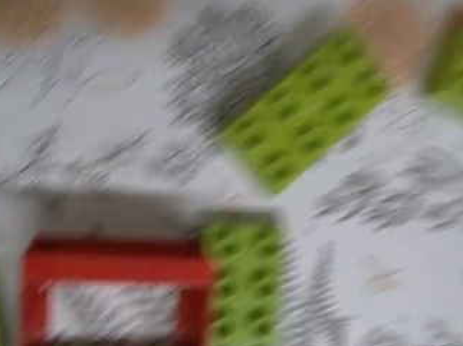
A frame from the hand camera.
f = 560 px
How much is the width of the small green brick at [332, 89] (cm)? Just the number.
3.1
What's the physical length of the small green brick at [332, 89] (cm)? Just the number.
6.3
Looking at this photo, what's the depth of the long green brick at [243, 247] (cm)? Just the number.
21.7
Quick one: depth of the small green brick at [332, 89] (cm)? Just the number.
20.9
